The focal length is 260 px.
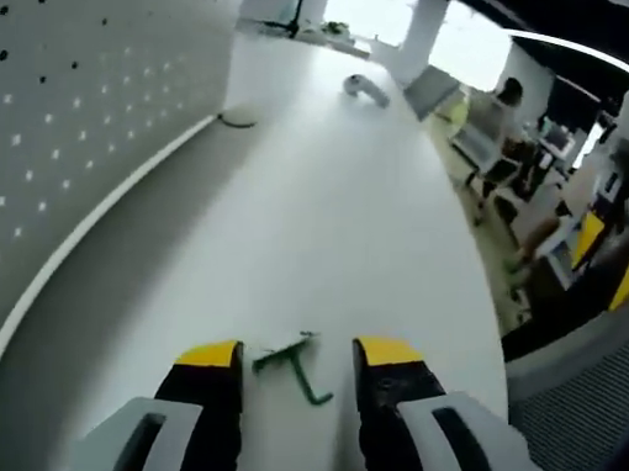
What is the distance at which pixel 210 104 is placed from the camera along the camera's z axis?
0.296 meters

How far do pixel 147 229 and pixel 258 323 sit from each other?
0.375 ft

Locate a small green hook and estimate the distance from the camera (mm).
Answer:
(294,363), 146 mm

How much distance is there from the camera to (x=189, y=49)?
0.635 feet

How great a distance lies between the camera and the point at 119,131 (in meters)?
0.157

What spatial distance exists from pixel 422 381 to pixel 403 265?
162 mm

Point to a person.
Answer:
(508, 114)

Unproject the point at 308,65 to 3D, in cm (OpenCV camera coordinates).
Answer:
(-0.9, -56.3, 74.5)

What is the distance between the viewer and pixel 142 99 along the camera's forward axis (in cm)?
16.7

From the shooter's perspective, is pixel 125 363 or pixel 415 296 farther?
pixel 415 296

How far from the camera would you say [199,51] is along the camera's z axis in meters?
0.211

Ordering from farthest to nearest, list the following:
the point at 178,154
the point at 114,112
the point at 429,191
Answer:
the point at 429,191 → the point at 178,154 → the point at 114,112

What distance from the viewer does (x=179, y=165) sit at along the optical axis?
0.238 m

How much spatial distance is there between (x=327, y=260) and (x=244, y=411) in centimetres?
12.8

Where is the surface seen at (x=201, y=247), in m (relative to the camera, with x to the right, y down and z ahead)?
(-0.084, 0.010, 0.184)

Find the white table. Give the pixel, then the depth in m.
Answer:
(304,225), 0.229 m

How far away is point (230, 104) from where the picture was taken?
37.0 cm

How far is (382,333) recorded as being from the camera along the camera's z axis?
0.577 feet

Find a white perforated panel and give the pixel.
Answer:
(32,126)

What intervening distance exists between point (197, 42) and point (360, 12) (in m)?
5.526

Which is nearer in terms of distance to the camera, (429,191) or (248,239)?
(248,239)

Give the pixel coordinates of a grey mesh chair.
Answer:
(587, 408)
